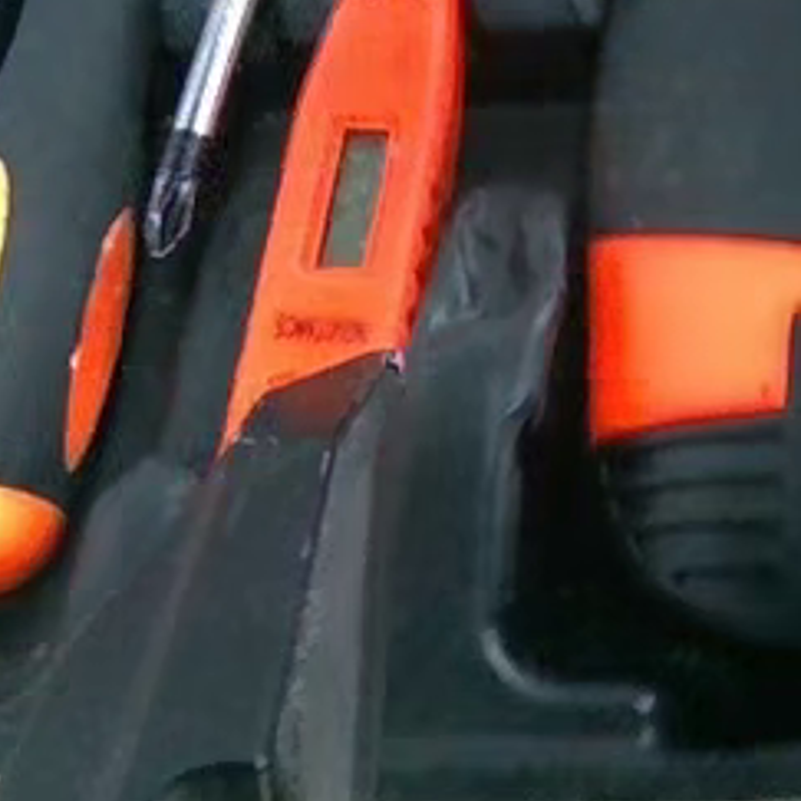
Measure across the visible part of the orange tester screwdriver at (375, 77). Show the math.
Real span ≈ 1.6 cm
Opposite edges: (315, 64), (463, 98)
Span in the image = √((463 - 315)² + (98 - 64)²) = 152 px
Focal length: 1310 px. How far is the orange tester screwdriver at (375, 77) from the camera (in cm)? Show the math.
Distance = focal length × real span / span in the image = 1310 × 1.6 / 152 = 13.8 cm
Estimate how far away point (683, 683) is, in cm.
10.4
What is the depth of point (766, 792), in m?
0.095
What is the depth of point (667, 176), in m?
0.119
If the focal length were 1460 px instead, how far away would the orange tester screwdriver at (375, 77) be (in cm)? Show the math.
Distance = focal length × real span / span in the image = 1460 × 1.6 / 152 = 15.4 cm
